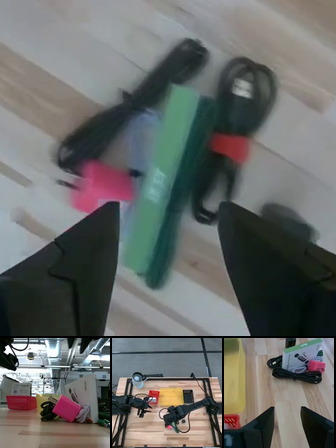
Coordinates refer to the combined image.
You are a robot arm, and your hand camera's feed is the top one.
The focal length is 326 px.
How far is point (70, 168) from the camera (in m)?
0.25
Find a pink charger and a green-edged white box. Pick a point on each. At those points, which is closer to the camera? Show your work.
Pink charger: at (103, 188), depth ≈ 24.2 cm
Green-edged white box: at (163, 191), depth ≈ 19.3 cm
Compare the depths: 19.3 < 24.2
Answer: green-edged white box
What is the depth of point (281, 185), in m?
0.27
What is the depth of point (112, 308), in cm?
30.5
